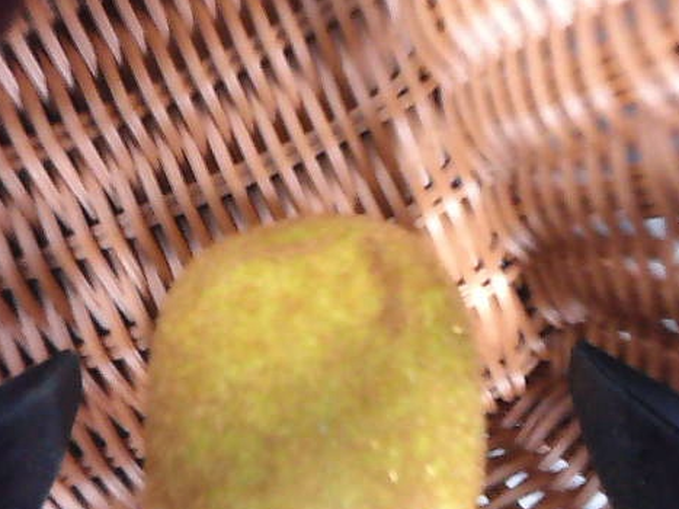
The Euclidean distance from the gripper fingertips to the golden fruit is 0.026 m.
